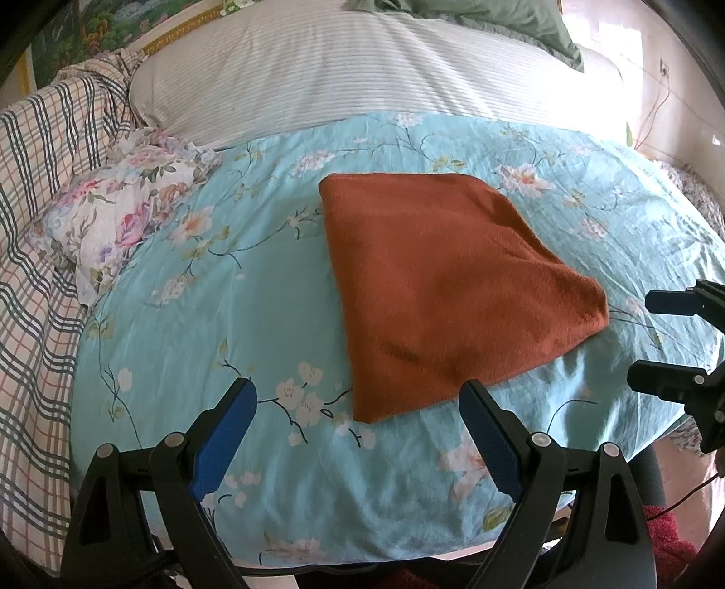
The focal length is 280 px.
### Is the rust-orange cloth at x=449, y=290 further away from the camera than the striped cover at x=340, y=77?
no

### When you look at this photo, can you tell me which of the two, the spot at x=408, y=230 or the spot at x=477, y=516, is positioned farther away from the camera that took it?
the spot at x=408, y=230

### Compared with the turquoise flowered sheet at x=227, y=290, is the spot at x=456, y=456 farther from the camera?
no

### Is the spot at x=437, y=202 nearer to the camera than the spot at x=416, y=117, or the other way round?
the spot at x=437, y=202

### Distance between the rust-orange cloth at x=449, y=290 and the turquoise flowered sheet at x=227, y=290 please
A rough figure will do.
about 242 mm

### What's the distance to the spot at x=218, y=101 from the camera position? A rough figure will do.
about 451 mm

